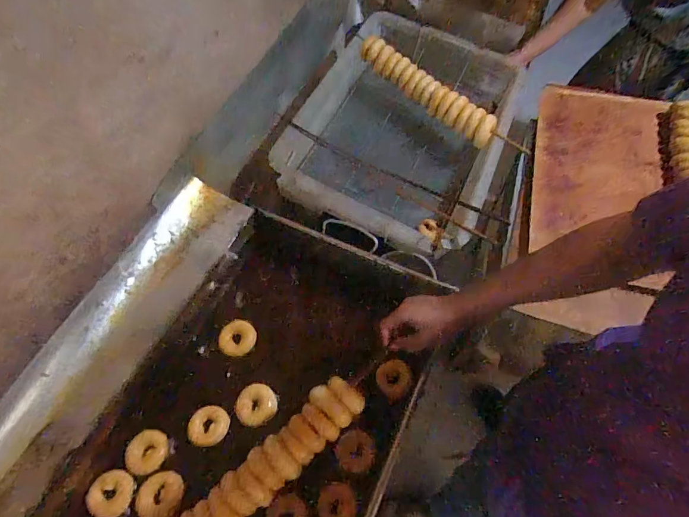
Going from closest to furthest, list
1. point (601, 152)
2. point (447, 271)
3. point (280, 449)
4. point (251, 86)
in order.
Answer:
point (280, 449)
point (251, 86)
point (447, 271)
point (601, 152)

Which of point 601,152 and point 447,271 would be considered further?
point 601,152

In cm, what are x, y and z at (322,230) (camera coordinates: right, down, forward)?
(-4.6, -5.8, 85.3)

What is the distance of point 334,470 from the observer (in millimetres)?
742

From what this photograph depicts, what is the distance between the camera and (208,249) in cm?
86.7

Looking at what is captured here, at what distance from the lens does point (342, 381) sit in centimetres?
70.0

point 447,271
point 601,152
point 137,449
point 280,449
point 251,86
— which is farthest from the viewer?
point 601,152

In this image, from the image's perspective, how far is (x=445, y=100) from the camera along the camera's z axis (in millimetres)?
1023

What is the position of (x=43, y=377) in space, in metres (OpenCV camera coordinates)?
(-0.504, 0.199, 0.685)

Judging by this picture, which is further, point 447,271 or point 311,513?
point 447,271

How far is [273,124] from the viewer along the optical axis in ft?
3.204

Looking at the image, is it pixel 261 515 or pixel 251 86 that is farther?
pixel 251 86

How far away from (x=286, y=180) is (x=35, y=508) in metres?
0.772

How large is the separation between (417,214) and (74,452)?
0.880 meters

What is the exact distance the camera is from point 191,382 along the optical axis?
0.825 meters

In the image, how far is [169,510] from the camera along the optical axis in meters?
0.725

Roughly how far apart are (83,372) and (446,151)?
93.5cm

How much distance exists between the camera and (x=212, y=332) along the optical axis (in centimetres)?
85.3

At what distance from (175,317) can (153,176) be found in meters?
0.281

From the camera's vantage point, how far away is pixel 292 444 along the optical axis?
666 millimetres

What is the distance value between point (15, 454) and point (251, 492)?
1.276 feet

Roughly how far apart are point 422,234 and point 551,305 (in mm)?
305

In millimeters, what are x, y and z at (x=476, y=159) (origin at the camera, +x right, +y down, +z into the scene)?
(340, -255, 1059)
